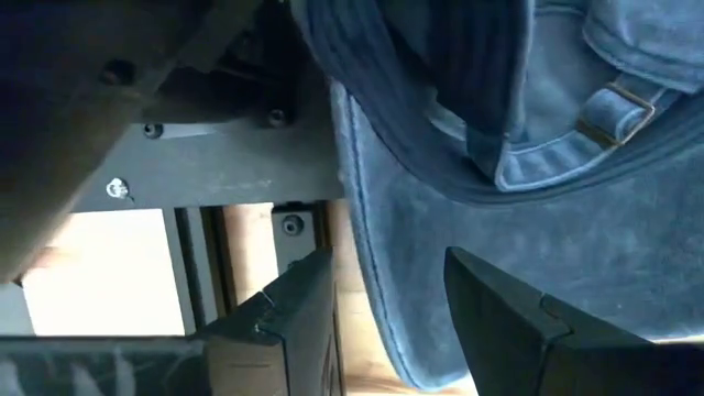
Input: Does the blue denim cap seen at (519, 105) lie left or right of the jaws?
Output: right
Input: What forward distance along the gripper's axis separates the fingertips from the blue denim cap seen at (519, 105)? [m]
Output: 0.007
